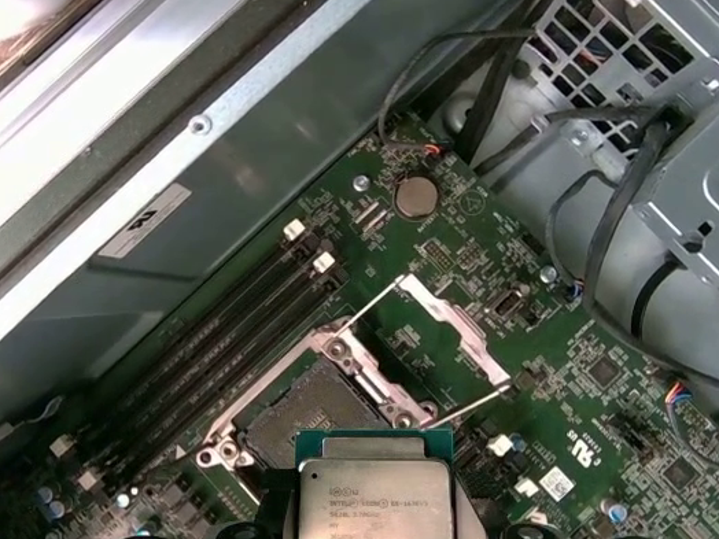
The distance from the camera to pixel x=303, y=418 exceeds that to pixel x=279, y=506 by 13.2 cm.
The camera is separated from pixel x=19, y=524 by 25.8 cm.
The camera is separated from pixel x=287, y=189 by 25.4 cm.
